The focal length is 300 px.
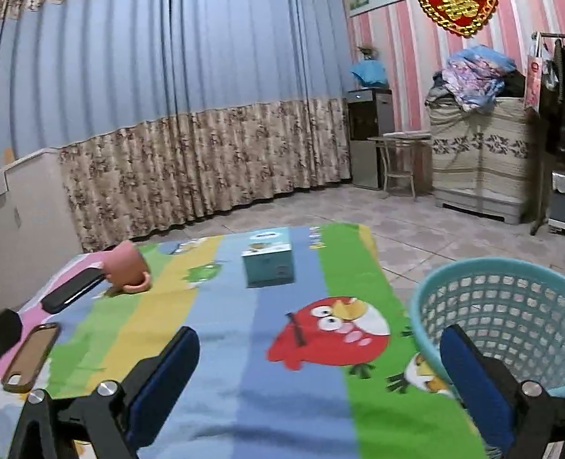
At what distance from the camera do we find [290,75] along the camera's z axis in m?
2.65

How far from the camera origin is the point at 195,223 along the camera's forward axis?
8.550 ft

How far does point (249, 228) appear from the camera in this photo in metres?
2.24

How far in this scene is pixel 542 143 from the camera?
4.508 ft

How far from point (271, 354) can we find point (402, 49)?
305.3cm

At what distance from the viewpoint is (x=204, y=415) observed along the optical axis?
0.21 metres

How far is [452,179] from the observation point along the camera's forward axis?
6.223ft

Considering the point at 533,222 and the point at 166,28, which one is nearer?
the point at 533,222

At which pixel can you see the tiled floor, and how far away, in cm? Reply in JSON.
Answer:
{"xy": [461, 233], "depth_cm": 158.8}

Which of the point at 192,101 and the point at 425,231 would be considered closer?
the point at 425,231

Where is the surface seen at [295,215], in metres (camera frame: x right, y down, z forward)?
(0.103, -0.110, 2.371)

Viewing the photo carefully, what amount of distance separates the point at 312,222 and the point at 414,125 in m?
1.49

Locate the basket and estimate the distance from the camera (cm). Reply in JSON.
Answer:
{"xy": [509, 323], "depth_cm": 32.9}

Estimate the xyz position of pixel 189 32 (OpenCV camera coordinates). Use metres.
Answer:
(-0.868, -1.718, 2.078)

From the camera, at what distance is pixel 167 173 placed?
7.671ft

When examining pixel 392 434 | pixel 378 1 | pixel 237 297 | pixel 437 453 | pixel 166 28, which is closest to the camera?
pixel 437 453

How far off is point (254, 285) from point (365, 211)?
1956mm

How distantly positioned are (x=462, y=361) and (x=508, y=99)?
2.05 meters

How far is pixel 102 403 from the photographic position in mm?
58
